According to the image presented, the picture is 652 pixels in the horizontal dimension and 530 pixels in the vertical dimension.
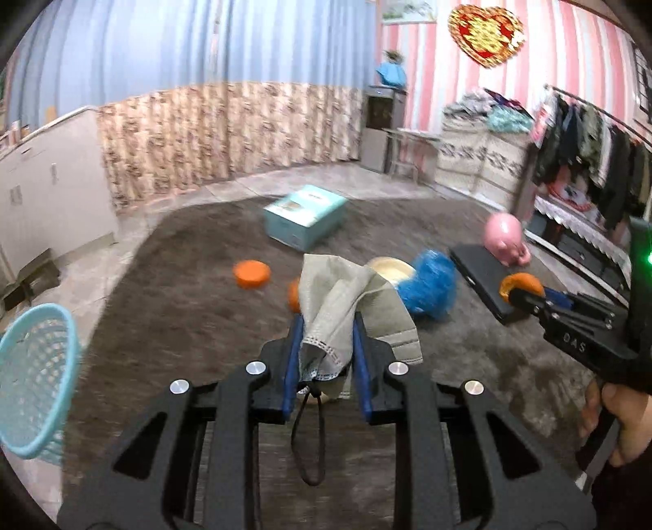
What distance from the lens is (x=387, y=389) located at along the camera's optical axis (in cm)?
6.9

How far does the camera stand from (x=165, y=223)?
0.391 meters

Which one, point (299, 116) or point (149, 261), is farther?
point (299, 116)

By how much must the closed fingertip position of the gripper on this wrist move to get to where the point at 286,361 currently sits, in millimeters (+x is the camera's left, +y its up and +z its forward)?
(13, 0, -48)

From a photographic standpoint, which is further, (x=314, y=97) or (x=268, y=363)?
(x=314, y=97)

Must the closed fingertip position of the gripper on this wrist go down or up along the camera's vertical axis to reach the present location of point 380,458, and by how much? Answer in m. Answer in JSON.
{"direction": "down", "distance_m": 0.111}

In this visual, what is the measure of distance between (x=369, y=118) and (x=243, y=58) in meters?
1.598

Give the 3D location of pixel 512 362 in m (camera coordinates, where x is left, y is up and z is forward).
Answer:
(-0.201, -0.110, 0.199)

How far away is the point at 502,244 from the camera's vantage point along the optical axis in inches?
13.20

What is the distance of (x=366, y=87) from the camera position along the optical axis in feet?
8.189

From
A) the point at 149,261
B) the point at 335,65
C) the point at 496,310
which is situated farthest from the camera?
the point at 335,65

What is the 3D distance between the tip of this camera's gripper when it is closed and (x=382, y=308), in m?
0.032

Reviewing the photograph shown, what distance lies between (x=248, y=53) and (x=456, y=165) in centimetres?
211.3

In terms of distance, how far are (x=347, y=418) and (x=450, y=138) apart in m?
2.297

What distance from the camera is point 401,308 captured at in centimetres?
13.4

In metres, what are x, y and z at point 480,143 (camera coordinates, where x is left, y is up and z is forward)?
(-1.267, 0.953, 1.611)

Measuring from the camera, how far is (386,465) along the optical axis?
0.134 m

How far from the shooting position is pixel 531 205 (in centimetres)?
162.9

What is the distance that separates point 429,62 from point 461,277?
290.2 cm

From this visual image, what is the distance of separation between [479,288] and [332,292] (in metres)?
0.267

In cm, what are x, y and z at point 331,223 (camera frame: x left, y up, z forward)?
(-1.0, 5.6, 38.6)

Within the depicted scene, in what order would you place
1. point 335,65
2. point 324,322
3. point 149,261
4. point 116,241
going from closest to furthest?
point 324,322 < point 149,261 < point 116,241 < point 335,65

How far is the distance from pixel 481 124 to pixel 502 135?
19.5 cm

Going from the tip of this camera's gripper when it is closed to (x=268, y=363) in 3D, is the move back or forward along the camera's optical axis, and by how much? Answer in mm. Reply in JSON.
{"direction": "back", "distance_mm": 51}

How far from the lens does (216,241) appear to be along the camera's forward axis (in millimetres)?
354

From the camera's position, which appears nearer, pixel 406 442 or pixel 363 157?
pixel 406 442

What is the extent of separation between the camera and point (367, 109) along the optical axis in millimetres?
2576
